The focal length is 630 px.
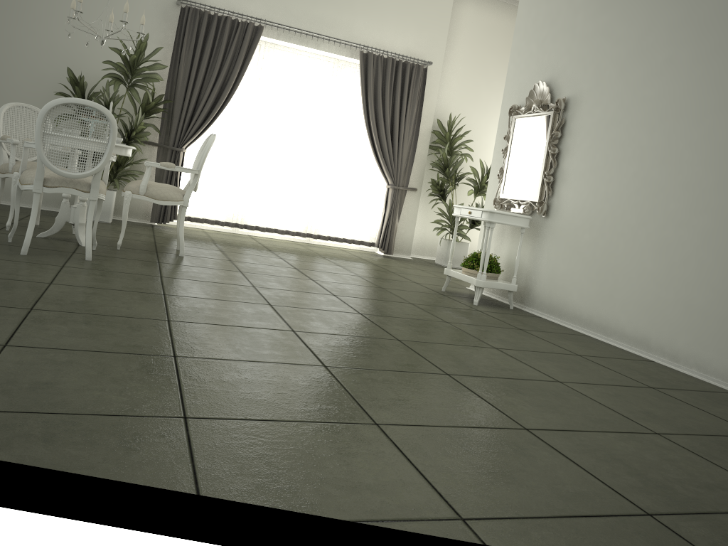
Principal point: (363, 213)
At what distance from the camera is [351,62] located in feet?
26.9

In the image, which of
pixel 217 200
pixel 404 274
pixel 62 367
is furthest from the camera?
pixel 217 200

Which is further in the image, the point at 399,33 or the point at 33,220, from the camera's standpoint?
the point at 399,33

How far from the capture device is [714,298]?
3.71m

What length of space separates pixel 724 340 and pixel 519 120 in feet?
9.16

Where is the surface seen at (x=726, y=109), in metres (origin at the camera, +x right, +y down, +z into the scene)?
(2.20, -0.64, 3.82)

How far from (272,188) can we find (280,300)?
405 cm

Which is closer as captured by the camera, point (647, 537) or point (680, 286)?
point (647, 537)

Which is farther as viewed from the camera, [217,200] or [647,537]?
[217,200]

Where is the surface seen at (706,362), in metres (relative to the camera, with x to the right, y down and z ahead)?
(2.02, 0.88, 3.70)

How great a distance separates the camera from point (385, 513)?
1.48 metres

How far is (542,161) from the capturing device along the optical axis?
537 centimetres

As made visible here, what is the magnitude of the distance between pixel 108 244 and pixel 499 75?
6237 millimetres

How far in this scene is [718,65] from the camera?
12.9 ft

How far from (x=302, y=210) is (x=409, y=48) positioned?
8.59 feet

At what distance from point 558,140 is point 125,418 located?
4353 millimetres

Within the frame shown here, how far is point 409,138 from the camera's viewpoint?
8.29 meters

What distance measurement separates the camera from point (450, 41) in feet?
29.5

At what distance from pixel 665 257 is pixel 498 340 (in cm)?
127

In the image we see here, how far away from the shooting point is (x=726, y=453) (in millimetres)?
2371

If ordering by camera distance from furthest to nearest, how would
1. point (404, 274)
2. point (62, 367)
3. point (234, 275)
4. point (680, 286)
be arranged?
point (404, 274) → point (234, 275) → point (680, 286) → point (62, 367)

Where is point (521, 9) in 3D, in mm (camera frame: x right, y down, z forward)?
(1551, -2010, 6183)

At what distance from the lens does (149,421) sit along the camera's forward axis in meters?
1.79
